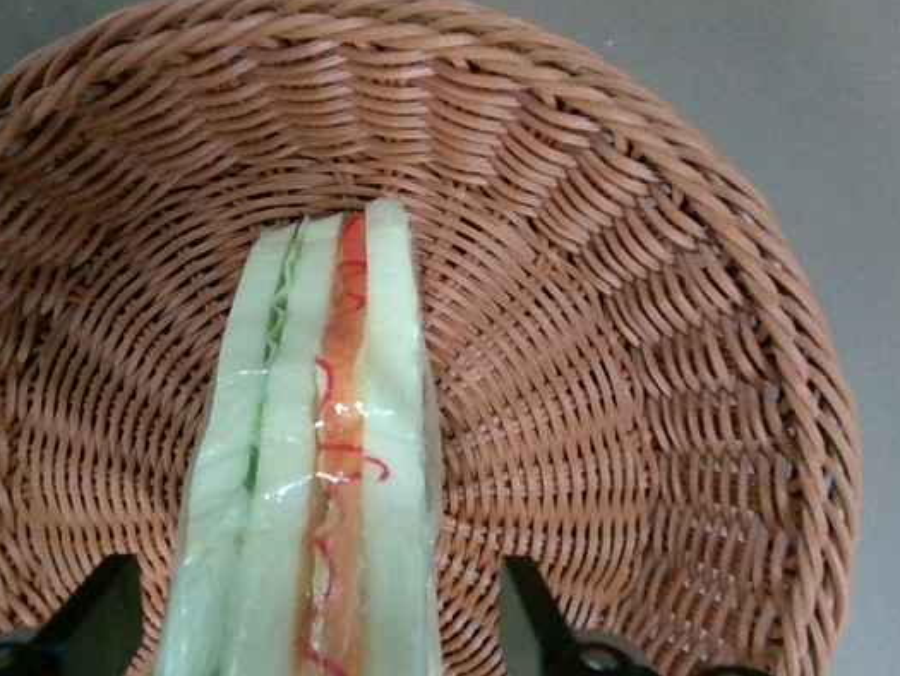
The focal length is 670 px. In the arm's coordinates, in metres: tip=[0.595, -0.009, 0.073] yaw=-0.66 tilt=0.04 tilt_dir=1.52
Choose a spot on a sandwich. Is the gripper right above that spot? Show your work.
Sandwich: at (311, 503)
Spot straight below the gripper: (325, 570)
Offset right in the image: about 0.001 m
Offset up in the image: about 0.027 m
Image right, in the arm's axes = (cos(yaw), sin(yaw)) = (cos(-0.66), sin(-0.66)) = (0.790, -0.613)
Image up, in the arm's axes = (-sin(yaw), cos(yaw)) = (0.613, 0.790)
Move = offset right * image right + offset up * image up = 0.001 * (0.790, -0.613) + 0.027 * (0.613, 0.790) = (0.017, 0.021) m
Target = tip + move = (0.595, -0.009) + (0.017, 0.021) = (0.612, 0.012) m
Distance to move = sqrt(0.017^2 + 0.021^2) = 0.027 m
Lined up (within 0.02 m)? 0.027 >= 0.02, so no
